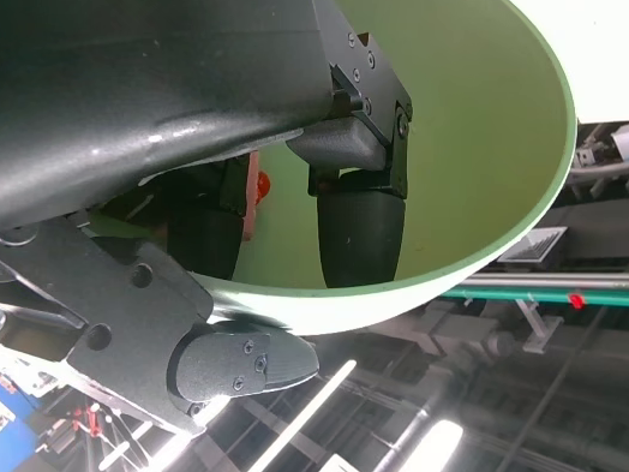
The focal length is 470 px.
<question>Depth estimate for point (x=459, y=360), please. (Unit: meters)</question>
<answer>3.97 metres</answer>
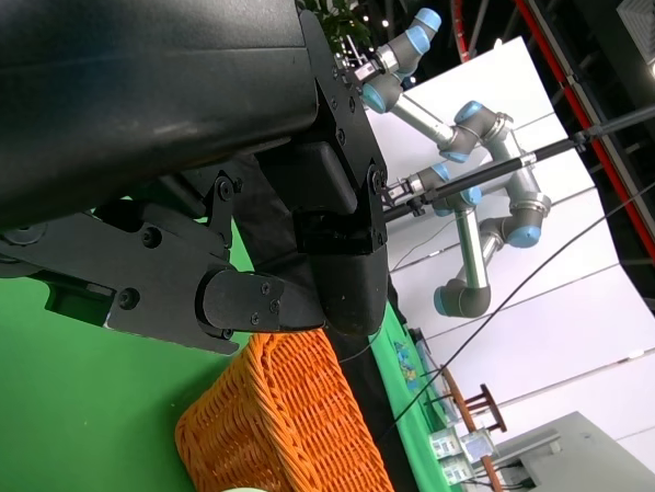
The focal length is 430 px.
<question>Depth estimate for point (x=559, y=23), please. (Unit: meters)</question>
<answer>3.65 metres</answer>
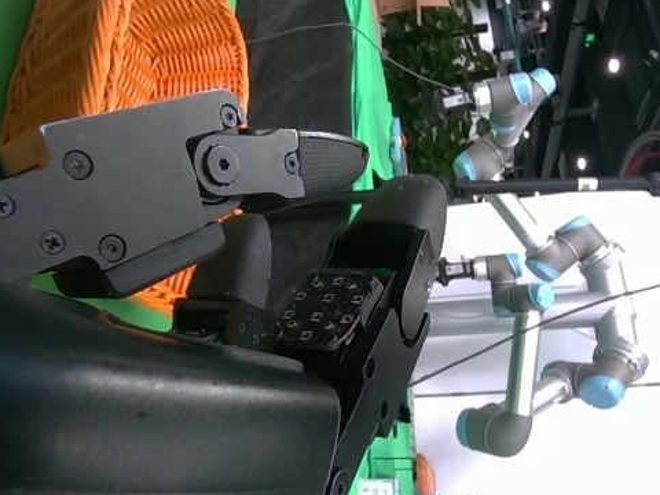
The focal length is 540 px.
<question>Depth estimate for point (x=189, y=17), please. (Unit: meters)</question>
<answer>0.46 metres</answer>
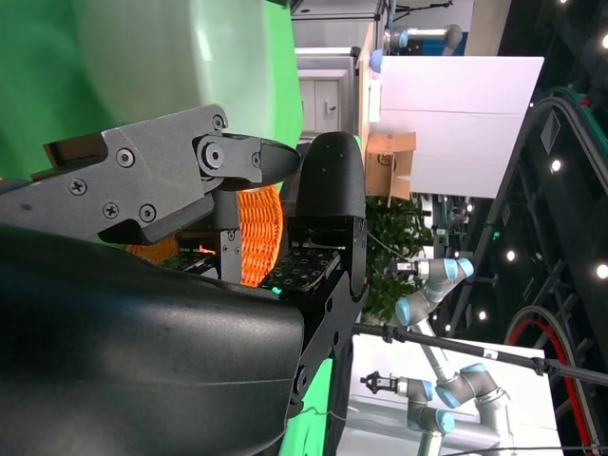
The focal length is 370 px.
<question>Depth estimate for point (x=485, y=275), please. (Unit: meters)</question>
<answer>5.63 metres</answer>
